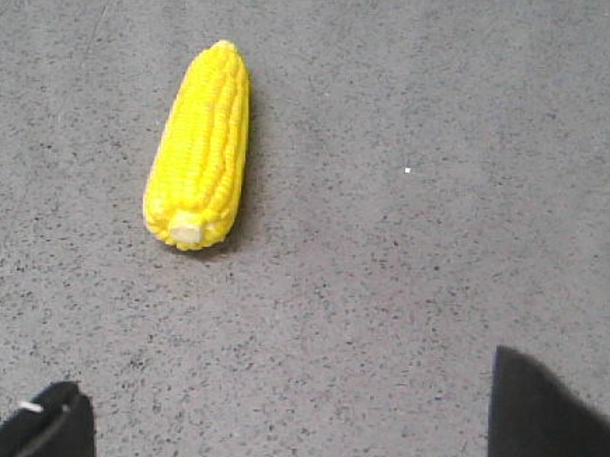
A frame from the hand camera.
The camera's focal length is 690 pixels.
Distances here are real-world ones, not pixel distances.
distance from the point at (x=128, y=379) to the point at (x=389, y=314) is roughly 13.4 cm
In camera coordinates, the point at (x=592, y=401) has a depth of 33.2 cm.
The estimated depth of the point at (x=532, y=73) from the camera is 52.3 cm.
